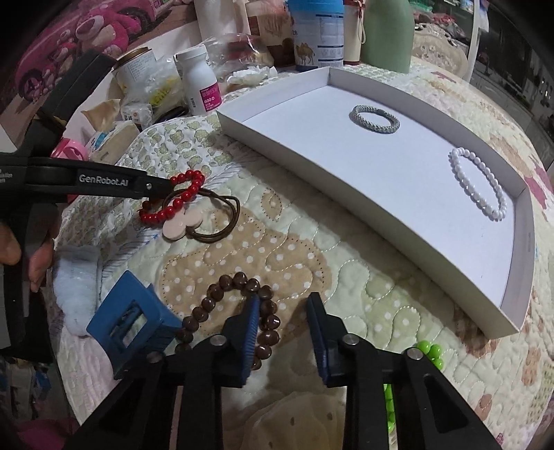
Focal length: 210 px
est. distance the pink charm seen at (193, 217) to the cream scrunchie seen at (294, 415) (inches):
6.1
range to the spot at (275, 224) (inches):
6.1
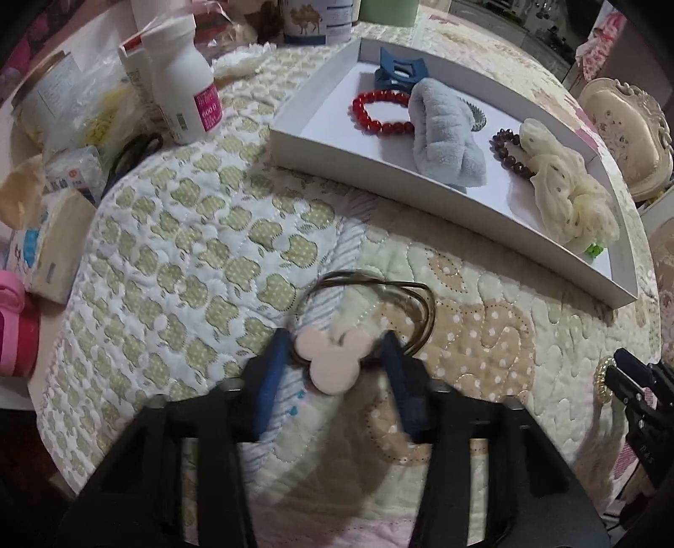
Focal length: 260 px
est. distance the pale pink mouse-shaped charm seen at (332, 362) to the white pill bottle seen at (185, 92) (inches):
8.0
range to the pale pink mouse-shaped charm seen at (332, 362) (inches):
4.7
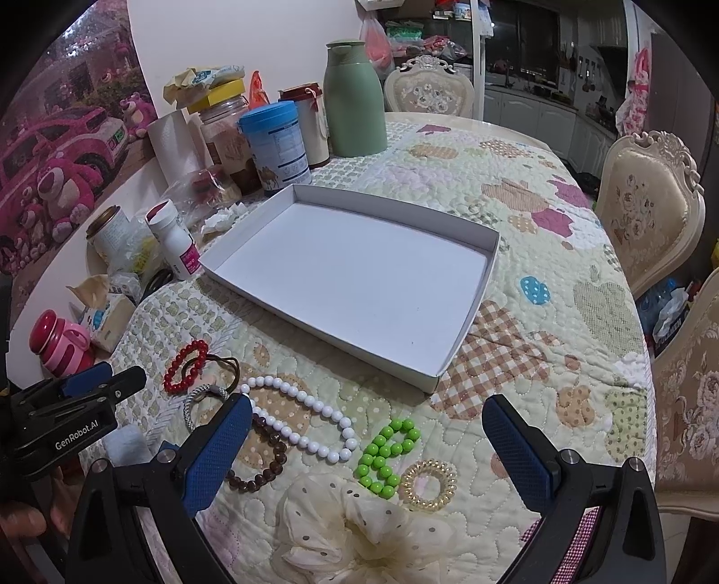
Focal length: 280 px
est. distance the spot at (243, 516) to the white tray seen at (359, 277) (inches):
10.7
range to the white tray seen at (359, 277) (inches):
12.3
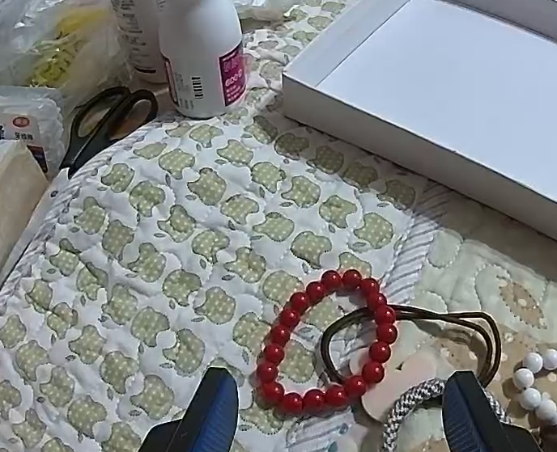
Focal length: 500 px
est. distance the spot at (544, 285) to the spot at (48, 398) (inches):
9.9
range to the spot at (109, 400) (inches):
8.3
